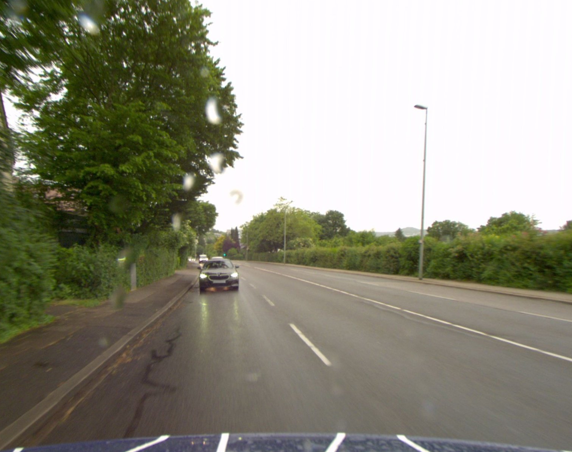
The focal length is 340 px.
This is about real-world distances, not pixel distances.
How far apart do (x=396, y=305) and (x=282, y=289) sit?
21.0 feet

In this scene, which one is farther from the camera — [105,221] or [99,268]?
[105,221]

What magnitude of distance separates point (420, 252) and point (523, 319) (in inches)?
628

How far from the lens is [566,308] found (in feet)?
41.4

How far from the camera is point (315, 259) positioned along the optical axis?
4771 cm

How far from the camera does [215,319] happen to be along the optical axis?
349 inches

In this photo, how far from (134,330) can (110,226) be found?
6619mm

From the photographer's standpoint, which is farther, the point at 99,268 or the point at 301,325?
the point at 99,268

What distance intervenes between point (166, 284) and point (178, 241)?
9.04m

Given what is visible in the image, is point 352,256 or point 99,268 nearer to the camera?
point 99,268

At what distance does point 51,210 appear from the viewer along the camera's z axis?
12286 mm

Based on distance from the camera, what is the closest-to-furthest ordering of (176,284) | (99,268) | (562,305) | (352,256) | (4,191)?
(4,191)
(99,268)
(562,305)
(176,284)
(352,256)

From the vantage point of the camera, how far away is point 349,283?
66.4ft

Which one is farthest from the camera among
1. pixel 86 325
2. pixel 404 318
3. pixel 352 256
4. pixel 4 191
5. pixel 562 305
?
pixel 352 256

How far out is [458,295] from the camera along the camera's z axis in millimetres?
16160

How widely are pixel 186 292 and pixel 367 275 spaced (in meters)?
17.2

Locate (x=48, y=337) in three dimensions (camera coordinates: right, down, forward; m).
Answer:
(-4.68, 2.17, 5.88)

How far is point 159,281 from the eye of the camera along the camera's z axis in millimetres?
19284

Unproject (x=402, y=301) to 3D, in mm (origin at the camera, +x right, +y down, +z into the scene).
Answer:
(3943, 2702, 12778)

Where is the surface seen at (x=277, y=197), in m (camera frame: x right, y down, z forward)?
(-2.39, -5.63, 72.05)

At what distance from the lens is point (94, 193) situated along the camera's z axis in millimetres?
11178

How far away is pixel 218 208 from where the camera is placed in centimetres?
4936

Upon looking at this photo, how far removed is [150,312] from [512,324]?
9190mm
